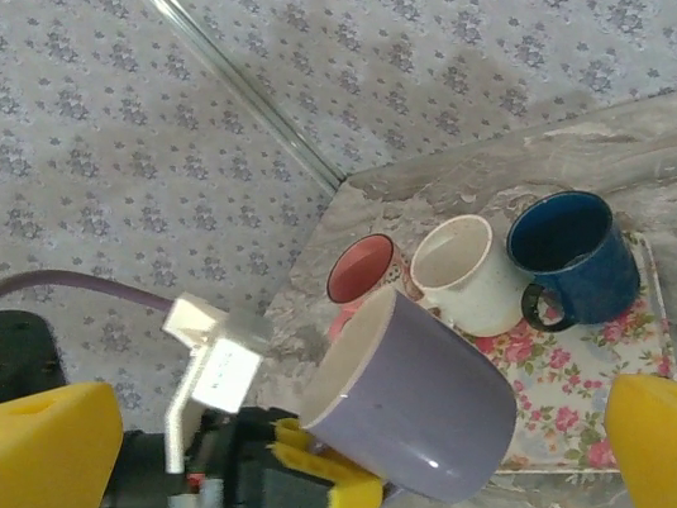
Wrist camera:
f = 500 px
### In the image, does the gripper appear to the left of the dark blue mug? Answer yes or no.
Yes

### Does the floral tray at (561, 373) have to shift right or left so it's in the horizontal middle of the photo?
Left

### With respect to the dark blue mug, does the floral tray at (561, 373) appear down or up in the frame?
Down

